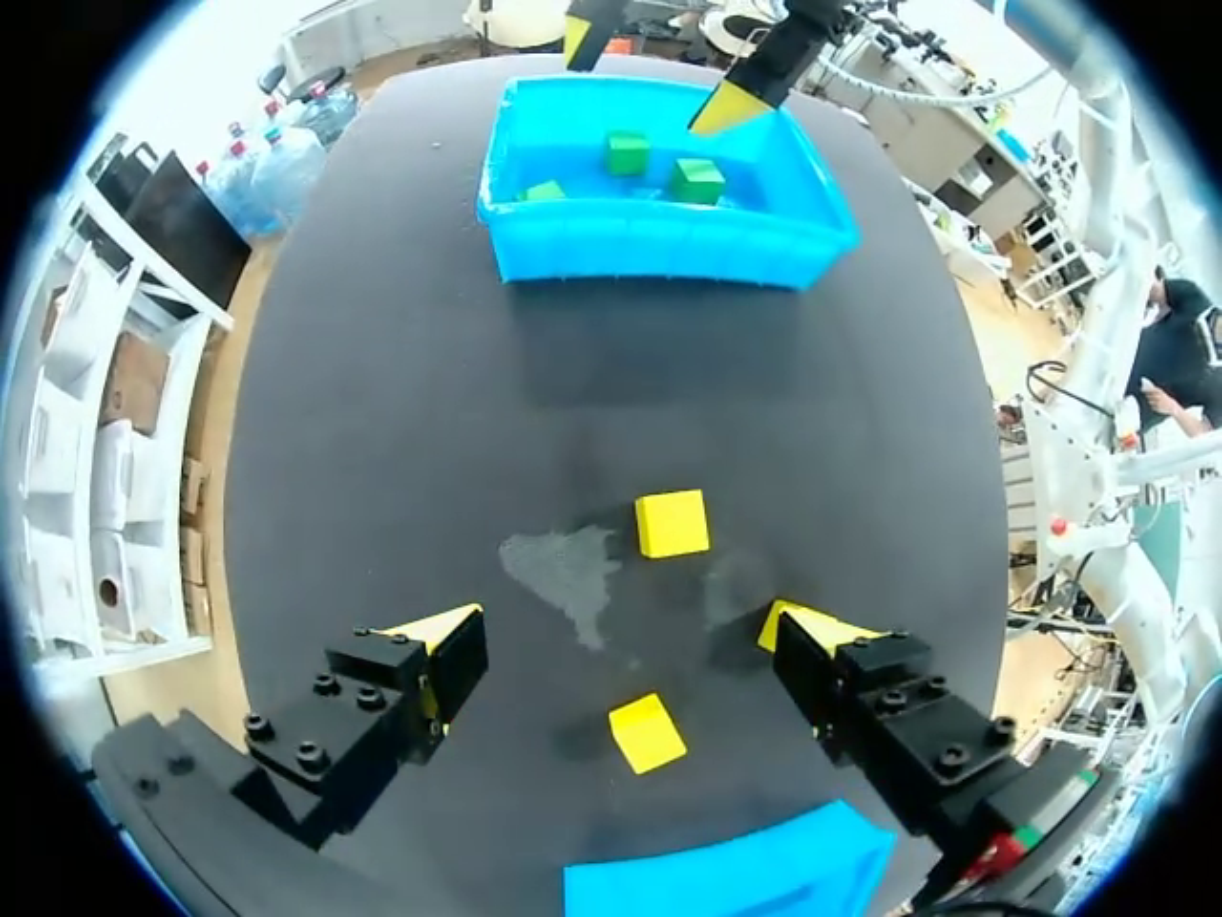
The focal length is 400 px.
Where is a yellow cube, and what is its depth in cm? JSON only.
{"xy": [673, 526], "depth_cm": 19.3}
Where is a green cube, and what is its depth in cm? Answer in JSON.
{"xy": [697, 182], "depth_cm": 22.8}
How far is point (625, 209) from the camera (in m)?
0.174
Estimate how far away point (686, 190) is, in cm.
23.7
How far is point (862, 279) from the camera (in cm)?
28.3
